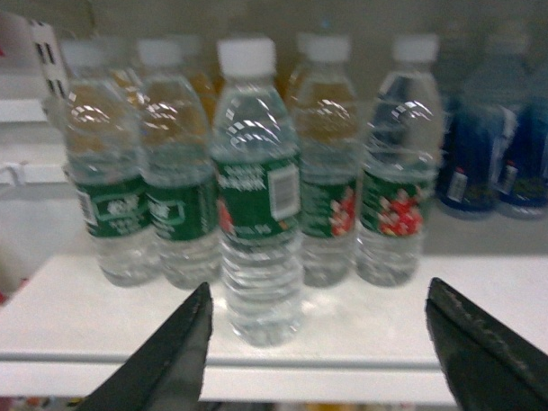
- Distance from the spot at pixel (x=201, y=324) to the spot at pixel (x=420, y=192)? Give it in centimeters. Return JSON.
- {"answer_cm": 25.7}
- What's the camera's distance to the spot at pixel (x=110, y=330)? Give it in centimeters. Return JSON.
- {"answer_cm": 31.5}
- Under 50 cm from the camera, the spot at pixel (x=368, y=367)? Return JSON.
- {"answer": true}
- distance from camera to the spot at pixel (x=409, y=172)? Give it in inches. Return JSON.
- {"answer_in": 11.5}
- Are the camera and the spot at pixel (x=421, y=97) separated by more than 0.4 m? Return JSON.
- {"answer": false}
